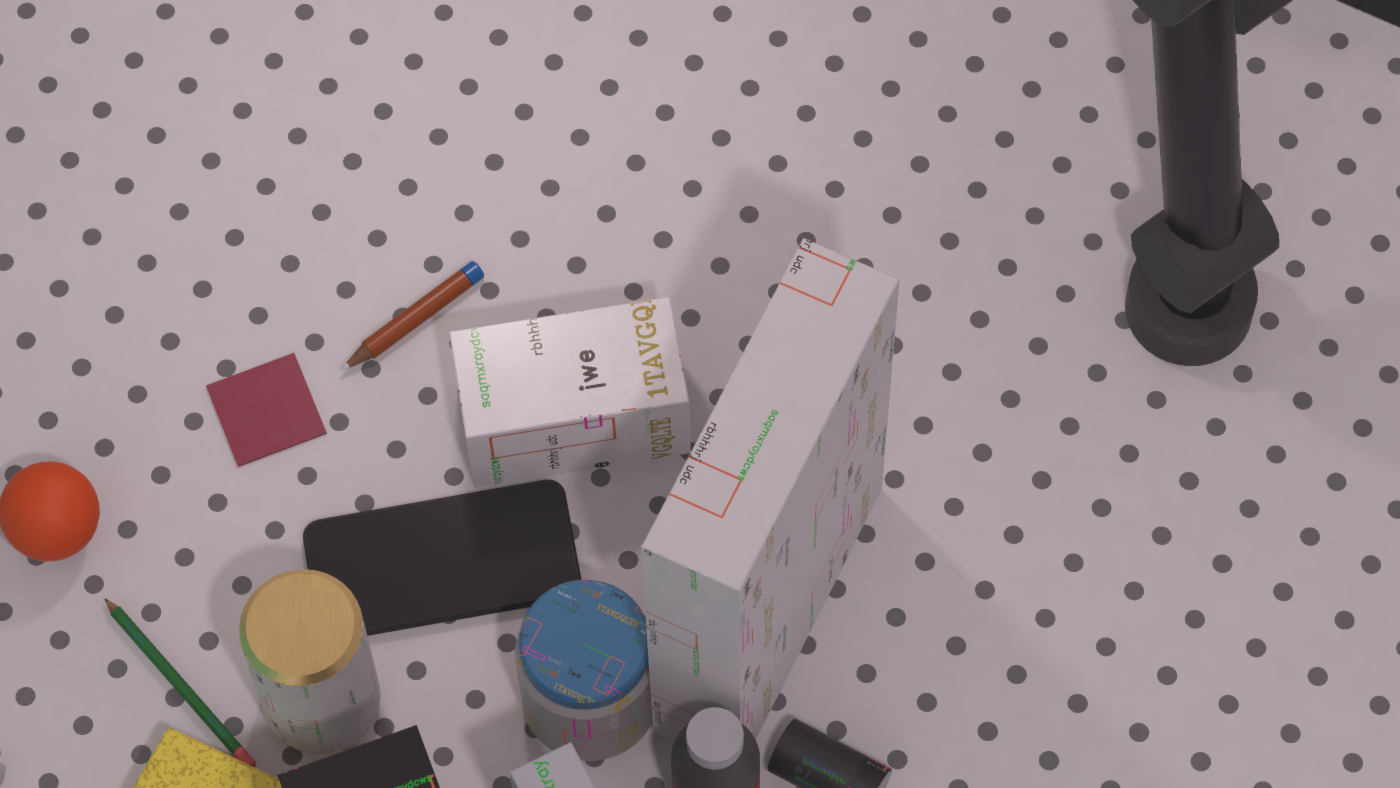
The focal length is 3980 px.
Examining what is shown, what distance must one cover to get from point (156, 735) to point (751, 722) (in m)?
0.336

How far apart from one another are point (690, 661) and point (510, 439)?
0.686ft

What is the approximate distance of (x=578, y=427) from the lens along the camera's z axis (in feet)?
7.315

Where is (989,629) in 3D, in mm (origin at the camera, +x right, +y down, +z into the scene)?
(163, 133, 2246)

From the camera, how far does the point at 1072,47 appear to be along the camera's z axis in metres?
2.395

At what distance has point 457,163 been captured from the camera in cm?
236.8

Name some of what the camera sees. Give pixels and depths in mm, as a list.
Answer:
- tile (266, 409): 2302 mm
- battery (823, 761): 2182 mm

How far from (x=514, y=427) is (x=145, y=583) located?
0.768ft

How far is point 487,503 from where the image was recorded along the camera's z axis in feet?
7.452

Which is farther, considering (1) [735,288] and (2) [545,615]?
(1) [735,288]

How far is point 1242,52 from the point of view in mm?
2392

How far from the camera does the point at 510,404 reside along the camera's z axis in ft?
7.295

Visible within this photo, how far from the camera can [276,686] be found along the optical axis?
2.121 metres

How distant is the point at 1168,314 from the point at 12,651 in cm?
68.5

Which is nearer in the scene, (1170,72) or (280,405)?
(1170,72)

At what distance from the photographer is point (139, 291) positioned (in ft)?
7.665

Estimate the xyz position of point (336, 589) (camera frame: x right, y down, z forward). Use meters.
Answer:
(-0.194, 0.105, 2.130)
